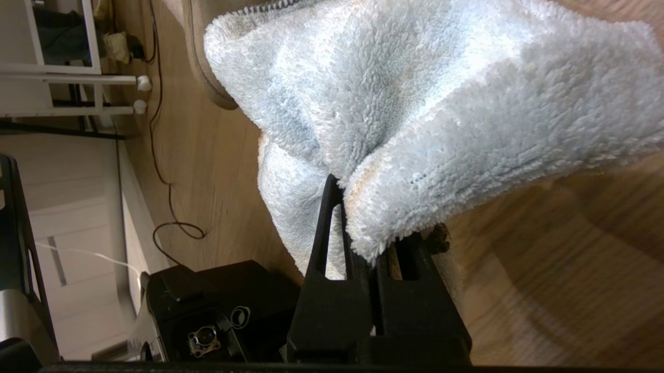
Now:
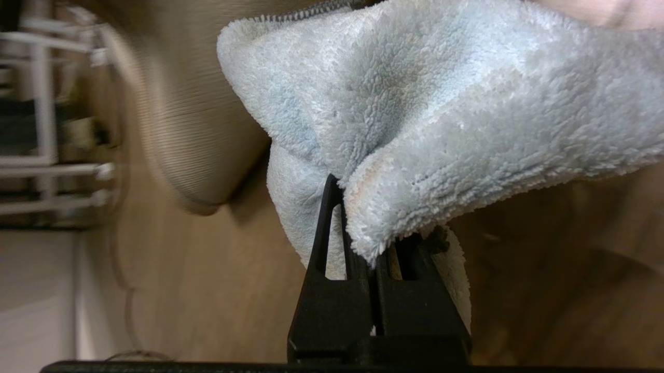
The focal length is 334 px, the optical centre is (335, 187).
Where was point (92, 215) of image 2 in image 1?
[132, 124]
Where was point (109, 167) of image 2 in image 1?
[145, 79]
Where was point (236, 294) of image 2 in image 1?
[251, 172]
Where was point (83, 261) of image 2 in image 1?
[125, 165]
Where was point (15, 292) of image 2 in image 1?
[74, 188]
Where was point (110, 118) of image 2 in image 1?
[143, 33]
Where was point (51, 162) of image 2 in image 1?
[98, 72]
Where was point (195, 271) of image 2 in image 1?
[221, 160]
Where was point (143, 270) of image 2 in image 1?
[179, 166]
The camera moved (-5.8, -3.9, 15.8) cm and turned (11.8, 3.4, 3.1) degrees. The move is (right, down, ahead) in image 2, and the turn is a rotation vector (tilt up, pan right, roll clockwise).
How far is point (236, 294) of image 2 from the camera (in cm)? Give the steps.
Match in image 1: (251, 172)
Lens distortion: small
Corrected for the turn = (251, 172) rotated by (-11.8, -3.4, -3.1) degrees = (229, 247)
Shift in y = 247 - 294 = -47 px
Pixels from centre = 247 - 187 = 60 px
Depth = (focal length * move down - pixels from centre * move ahead) / shift = (334 * (-3.9) - 60 * 15.8) / (-47) = (-1302.6 - 948) / (-47) = -2250.6 / (-47) = 47.9 cm
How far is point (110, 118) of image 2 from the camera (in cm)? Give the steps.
Match in image 1: (143, 33)
Lens distortion: small
Corrected for the turn = (143, 33) rotated by (-11.8, -3.4, -3.1) degrees = (124, 117)
Shift in x = 124 - 110 = 14 px
Pixels from centre = 124 - 335 = -211 px
Depth = (focal length * move right - pixels from centre * move ahead) / shift = (334 * (-5.8) - (-211) * 15.8) / 14 = (-1937.2 - (-3333.8)) / 14 = 1396.6 / 14 = 99.8 cm
